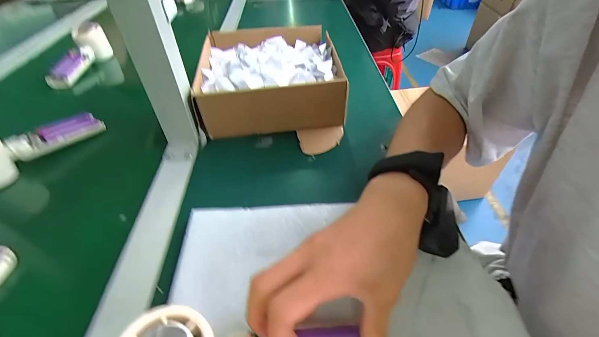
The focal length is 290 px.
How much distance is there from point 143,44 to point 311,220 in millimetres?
254

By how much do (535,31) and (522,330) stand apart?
8.95 inches

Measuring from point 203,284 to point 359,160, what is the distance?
9.25 inches

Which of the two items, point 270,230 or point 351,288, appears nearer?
point 351,288

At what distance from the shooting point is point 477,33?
84.25 inches

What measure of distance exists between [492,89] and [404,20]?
3.681 feet

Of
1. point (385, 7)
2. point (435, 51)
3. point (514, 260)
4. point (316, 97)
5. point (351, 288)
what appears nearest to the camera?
point (351, 288)

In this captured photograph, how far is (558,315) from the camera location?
8.47 inches

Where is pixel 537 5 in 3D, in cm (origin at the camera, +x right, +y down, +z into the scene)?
(17.4, -12.0, 21.4)

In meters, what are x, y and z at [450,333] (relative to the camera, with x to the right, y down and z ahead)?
(0.116, 0.128, 0.226)

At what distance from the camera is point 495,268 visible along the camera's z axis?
38.6cm

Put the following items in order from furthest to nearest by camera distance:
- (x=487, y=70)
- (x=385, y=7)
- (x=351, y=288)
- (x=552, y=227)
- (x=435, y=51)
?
(x=435, y=51), (x=385, y=7), (x=487, y=70), (x=552, y=227), (x=351, y=288)

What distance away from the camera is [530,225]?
26.8 cm

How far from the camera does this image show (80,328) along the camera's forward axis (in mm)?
541

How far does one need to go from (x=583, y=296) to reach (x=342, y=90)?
0.966 ft

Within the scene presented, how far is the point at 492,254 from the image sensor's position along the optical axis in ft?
1.336

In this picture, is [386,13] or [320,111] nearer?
[320,111]

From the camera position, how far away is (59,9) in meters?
0.975

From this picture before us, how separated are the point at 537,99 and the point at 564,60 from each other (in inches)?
1.43

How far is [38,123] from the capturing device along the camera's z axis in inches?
21.64

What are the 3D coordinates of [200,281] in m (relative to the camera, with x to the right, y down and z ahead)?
(-0.089, 0.101, 0.260)

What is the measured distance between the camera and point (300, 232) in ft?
0.956

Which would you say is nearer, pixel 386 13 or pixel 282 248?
pixel 282 248
